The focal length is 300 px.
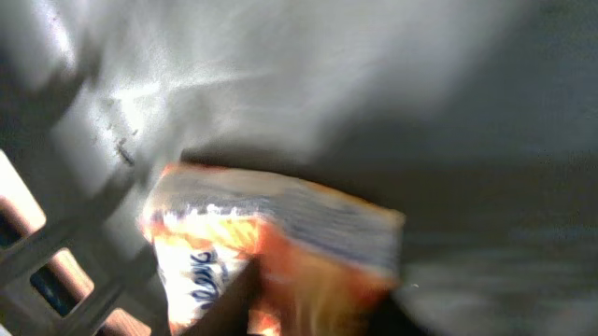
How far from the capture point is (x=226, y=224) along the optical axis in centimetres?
8.2

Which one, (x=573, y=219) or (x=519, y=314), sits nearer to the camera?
(x=573, y=219)

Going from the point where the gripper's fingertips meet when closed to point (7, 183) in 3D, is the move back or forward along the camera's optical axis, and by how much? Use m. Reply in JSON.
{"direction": "forward", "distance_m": 0.046}

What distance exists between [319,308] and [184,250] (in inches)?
1.66

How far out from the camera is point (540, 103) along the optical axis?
7.4 centimetres

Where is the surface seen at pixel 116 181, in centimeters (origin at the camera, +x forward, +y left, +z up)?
(10.2, 6.3, -0.4)

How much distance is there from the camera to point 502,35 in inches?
2.69

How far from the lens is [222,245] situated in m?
0.084

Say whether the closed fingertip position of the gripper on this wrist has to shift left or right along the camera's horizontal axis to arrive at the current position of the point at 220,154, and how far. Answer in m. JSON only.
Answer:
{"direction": "left", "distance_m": 0.024}

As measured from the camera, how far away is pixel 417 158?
0.277 feet

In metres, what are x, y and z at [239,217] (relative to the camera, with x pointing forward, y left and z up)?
(0.082, 0.017, -0.013)

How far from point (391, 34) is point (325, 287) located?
63 mm

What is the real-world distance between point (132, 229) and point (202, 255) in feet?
0.144

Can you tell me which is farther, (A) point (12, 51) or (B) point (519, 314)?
(B) point (519, 314)

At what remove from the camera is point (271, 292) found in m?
0.078

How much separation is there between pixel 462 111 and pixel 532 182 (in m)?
0.030

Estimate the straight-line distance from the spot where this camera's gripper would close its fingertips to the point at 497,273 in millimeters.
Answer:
66

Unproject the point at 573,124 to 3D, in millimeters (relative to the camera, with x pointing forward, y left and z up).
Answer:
(75, -68, 11)

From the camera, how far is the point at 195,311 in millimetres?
94

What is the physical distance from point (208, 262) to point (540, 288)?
10.8 centimetres

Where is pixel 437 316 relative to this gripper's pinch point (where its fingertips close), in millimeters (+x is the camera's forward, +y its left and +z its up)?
(19, -52, -23)

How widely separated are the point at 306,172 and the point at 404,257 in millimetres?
44

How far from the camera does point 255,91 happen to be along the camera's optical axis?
0.268 ft

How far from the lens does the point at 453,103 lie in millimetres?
77
